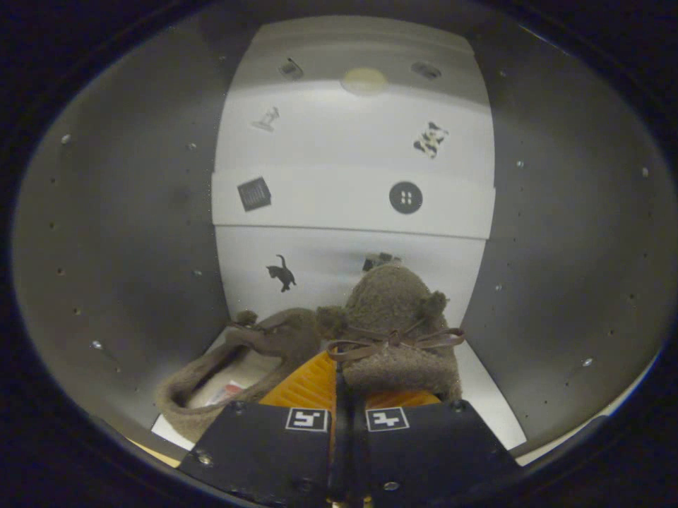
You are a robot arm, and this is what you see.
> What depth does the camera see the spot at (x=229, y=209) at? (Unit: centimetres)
The spot at (x=229, y=209) sits about 25.7 centimetres away.
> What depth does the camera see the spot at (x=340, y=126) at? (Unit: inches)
Roughly 9.0 inches from the viewpoint.
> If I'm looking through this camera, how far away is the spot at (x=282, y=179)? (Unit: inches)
I'd say 9.7 inches.
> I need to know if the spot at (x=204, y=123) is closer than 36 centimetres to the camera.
yes
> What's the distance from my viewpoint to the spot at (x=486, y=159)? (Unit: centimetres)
The depth is 22.6 centimetres.
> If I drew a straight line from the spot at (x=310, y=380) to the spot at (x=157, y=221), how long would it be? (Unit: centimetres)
Just about 19.5 centimetres.
